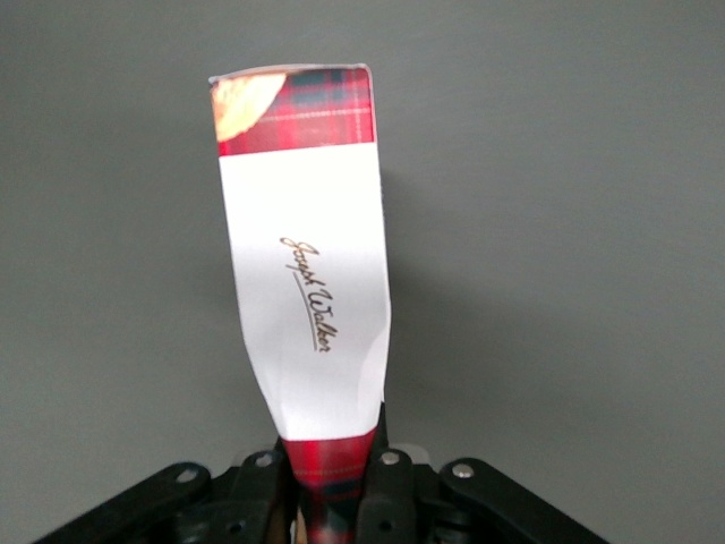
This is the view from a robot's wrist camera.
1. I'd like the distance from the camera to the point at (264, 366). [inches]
4.7 inches or so.
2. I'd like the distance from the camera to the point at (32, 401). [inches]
10.6 inches or so.
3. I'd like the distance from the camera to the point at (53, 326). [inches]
10.3 inches or so.
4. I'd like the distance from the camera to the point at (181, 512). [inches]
4.0 inches or so.
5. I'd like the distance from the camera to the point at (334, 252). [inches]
4.5 inches or so.
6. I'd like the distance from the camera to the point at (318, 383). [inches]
4.7 inches or so.
